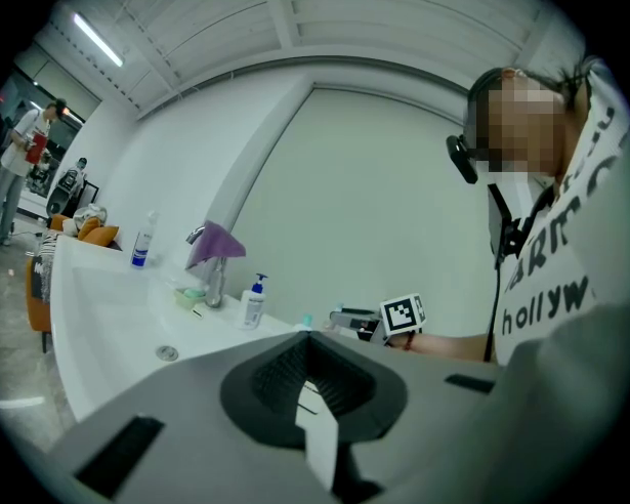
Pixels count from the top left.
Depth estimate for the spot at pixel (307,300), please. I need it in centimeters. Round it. 66 centimeters
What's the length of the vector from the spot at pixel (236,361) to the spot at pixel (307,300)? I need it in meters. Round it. 0.63 meters
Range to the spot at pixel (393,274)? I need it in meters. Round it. 0.65 meters
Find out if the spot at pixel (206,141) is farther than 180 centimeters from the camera no
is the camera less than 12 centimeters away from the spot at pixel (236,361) yes
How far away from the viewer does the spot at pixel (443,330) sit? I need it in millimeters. 565 millimeters
